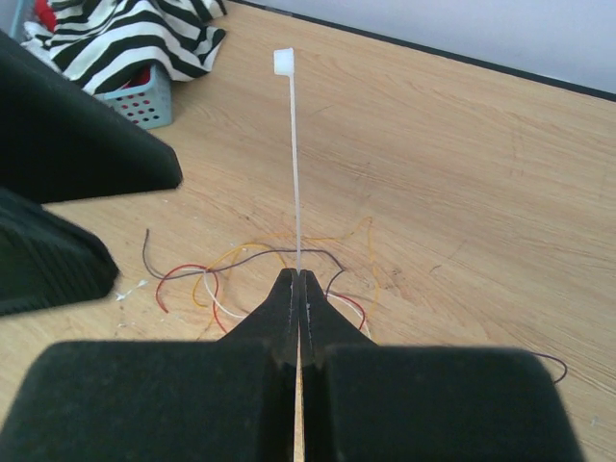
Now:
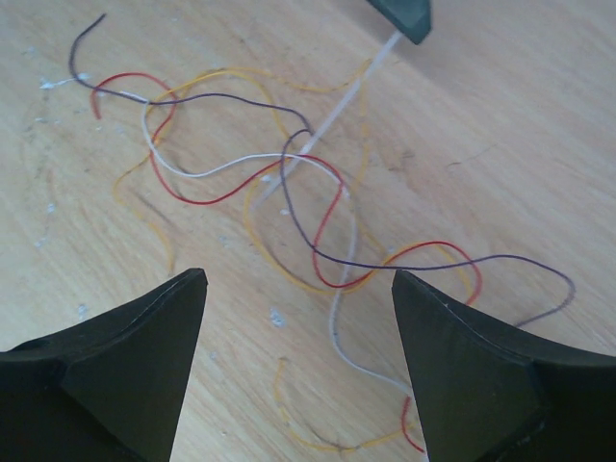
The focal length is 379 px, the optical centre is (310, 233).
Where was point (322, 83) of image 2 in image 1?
[315, 232]
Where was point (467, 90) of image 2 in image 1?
[430, 202]
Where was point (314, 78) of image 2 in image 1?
[308, 231]
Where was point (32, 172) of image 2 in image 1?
hidden
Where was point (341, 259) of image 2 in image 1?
hidden
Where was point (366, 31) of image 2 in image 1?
[338, 179]
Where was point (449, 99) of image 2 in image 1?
[418, 214]
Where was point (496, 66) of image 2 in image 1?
[448, 174]
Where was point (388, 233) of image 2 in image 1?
[397, 342]
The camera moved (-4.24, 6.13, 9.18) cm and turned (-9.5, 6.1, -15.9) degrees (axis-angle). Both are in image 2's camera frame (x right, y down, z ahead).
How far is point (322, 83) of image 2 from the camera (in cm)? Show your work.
Same point in image 1: (315, 232)
Lens distortion: small
With the camera's turn undone = (315, 232) rotated by (9.5, -6.1, 15.9) degrees = (284, 165)
Shift in y = 165 − 83 = 82 px
Pixels from centre = 165 − 233 = -68 px
Depth = (focal length × move down − pixels from centre × move ahead) ÷ shift = (379 × 6.13 − (-68) × 9.18) ÷ 82 = (2323.27 − (-624.24)) ÷ 82 = 2947.51 ÷ 82 = 35.9 cm
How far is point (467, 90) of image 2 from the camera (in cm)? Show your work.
Same point in image 1: (430, 202)
Lens distortion: small
With the camera's turn undone = (430, 202) rotated by (9.5, -6.1, 15.9) degrees = (402, 169)
Shift in y = 169 − 90 = 79 px
Pixels from centre = 169 − 233 = -64 px
Depth = (focal length × move down − pixels from centre × move ahead) ÷ shift = (379 × 6.13 − (-64) × 9.18) ÷ 79 = (2323.27 − (-587.52)) ÷ 79 = 2910.79 ÷ 79 = 36.8 cm
